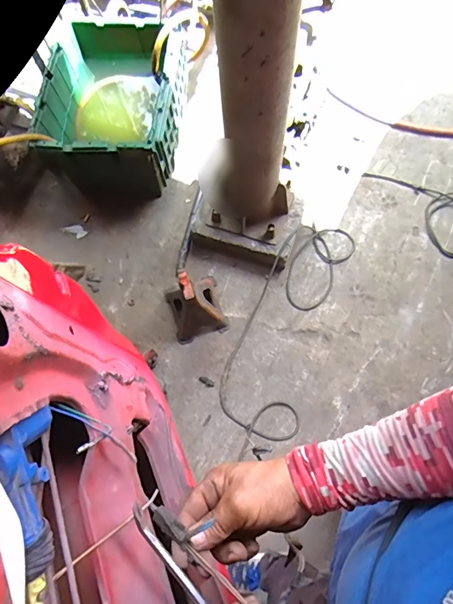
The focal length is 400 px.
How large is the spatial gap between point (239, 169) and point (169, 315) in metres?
0.553

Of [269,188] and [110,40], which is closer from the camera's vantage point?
[269,188]

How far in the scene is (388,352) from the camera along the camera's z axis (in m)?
1.322

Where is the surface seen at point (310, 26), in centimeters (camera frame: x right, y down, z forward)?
(39.1, -127.5, 183.9)

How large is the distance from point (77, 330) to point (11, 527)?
163mm

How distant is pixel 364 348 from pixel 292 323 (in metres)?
0.251

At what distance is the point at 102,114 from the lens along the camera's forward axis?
6.789 feet

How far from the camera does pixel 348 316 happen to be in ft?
4.538

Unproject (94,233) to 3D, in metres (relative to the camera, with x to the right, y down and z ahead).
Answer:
(-0.518, -0.268, 1.553)

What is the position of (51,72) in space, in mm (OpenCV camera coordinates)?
(-626, -823, 1424)

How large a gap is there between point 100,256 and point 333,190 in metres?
0.996

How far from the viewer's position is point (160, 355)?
1.367m

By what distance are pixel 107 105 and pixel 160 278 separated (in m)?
1.168

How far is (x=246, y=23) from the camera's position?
732 mm

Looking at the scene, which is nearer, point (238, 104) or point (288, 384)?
point (238, 104)

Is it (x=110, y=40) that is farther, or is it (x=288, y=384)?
(x=110, y=40)

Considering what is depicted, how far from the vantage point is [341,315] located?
138.8 cm

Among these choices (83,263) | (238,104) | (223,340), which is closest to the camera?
(238,104)

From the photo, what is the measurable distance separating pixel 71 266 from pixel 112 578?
48.52 inches

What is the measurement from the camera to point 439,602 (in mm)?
248

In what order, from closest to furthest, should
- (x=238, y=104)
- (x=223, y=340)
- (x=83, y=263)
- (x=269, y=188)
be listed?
(x=238, y=104) < (x=269, y=188) < (x=223, y=340) < (x=83, y=263)

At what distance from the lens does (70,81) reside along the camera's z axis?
1542 mm

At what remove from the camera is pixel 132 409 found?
40.9 cm
